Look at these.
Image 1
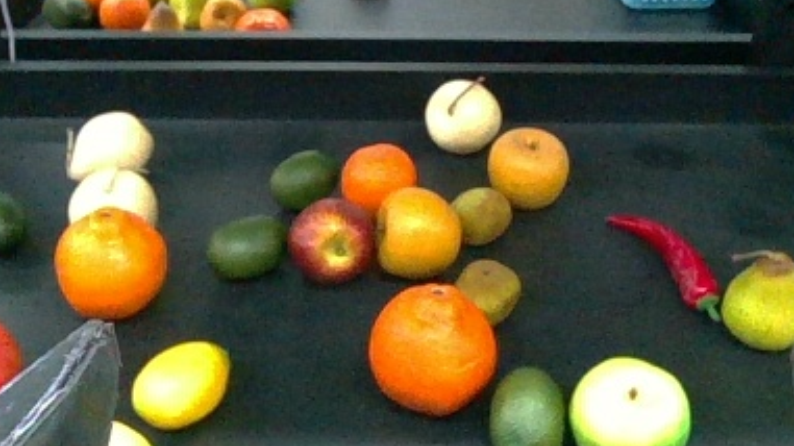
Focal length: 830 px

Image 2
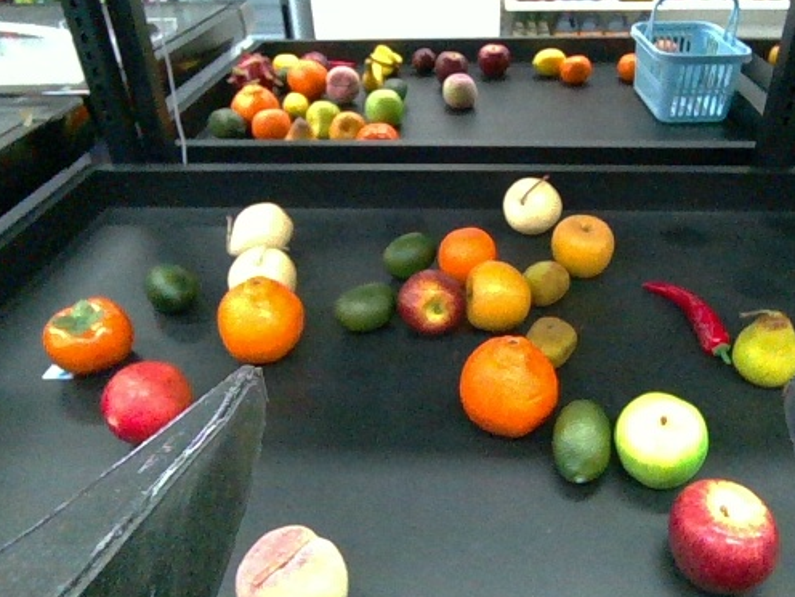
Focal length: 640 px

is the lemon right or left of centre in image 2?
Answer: right
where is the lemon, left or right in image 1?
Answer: left
